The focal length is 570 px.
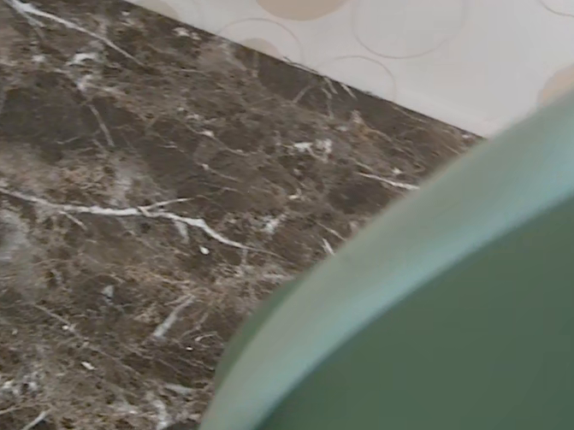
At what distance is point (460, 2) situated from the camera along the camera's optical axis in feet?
1.768

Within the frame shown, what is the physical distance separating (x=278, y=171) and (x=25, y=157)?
22.0 cm

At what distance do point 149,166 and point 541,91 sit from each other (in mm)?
423

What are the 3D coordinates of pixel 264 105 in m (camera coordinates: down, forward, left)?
(-0.101, 0.550, 0.024)

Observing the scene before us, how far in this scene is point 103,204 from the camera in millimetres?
433

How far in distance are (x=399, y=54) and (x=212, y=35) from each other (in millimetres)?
192

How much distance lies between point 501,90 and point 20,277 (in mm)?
508

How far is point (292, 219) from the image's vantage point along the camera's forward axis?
1.680 feet

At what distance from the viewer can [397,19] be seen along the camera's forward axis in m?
0.557

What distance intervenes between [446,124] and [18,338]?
486mm

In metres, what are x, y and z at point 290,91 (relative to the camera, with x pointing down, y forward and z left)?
(-0.117, 0.572, 0.000)

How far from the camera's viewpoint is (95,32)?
0.492m

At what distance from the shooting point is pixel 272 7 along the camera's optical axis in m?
0.543

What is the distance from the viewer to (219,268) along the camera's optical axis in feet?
1.510

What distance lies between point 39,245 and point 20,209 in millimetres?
30

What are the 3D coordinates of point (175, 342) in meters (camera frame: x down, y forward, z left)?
(0.084, 0.422, 0.083)

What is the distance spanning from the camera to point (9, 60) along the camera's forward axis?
1.451 ft

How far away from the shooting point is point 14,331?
371mm
